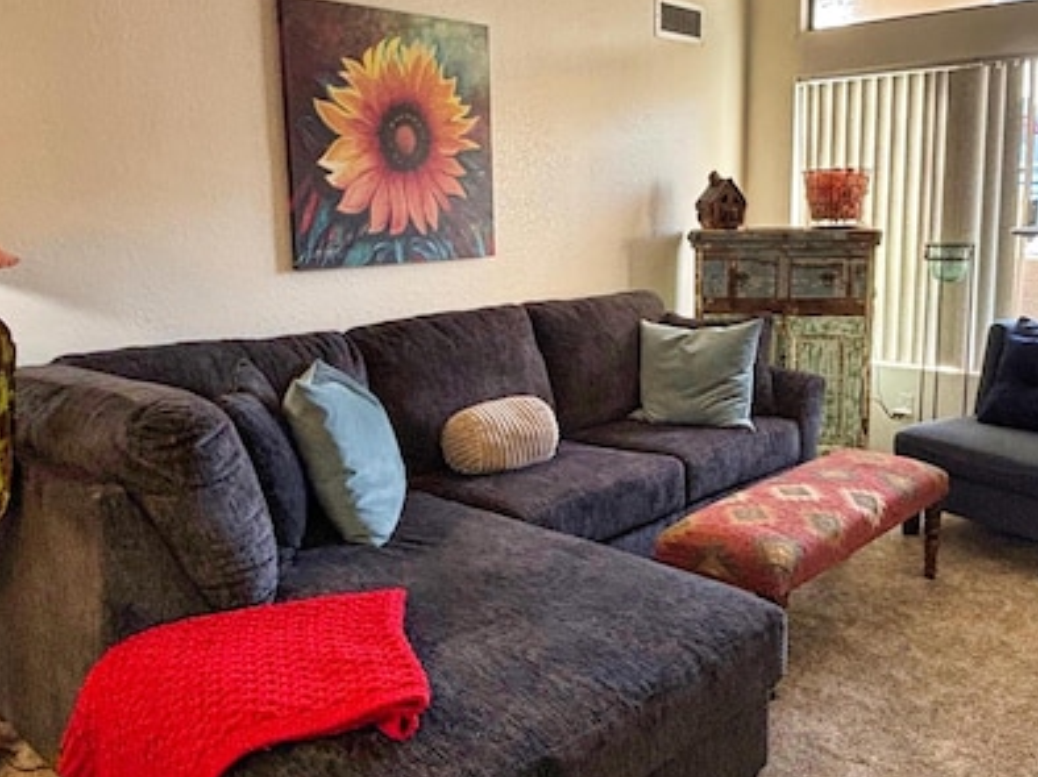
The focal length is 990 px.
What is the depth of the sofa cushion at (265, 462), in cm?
232.2
